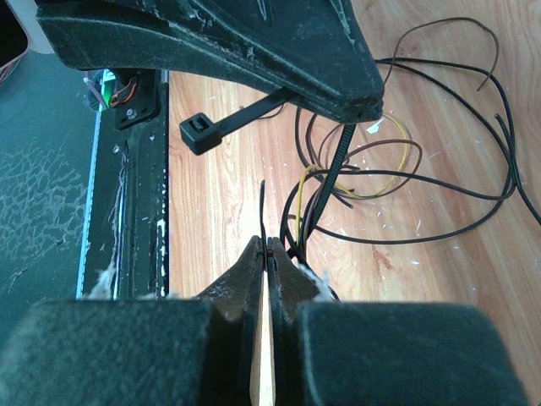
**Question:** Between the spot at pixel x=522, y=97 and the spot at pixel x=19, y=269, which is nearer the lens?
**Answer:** the spot at pixel x=522, y=97

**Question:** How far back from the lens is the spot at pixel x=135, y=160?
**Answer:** about 16.3 inches

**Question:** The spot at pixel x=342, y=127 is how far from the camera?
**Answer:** about 12.0 inches

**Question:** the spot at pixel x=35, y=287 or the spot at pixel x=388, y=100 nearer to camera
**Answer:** the spot at pixel x=388, y=100

